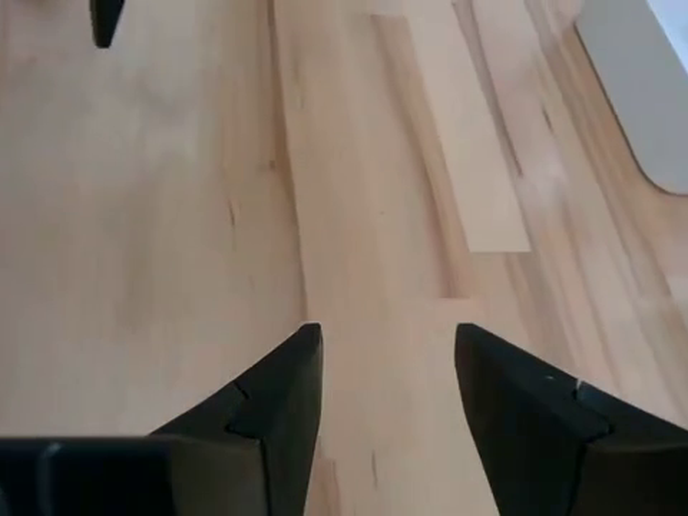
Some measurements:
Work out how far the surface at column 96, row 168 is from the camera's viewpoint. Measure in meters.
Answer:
0.211 m.
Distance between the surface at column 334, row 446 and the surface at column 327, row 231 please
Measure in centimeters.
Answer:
9.9 cm.
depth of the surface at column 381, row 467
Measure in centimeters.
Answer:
19.1 cm.
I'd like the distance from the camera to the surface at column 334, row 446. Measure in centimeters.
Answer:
18.9 cm.
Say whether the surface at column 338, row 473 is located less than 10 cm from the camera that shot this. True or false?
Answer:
False.
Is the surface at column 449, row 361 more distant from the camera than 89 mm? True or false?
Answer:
True.
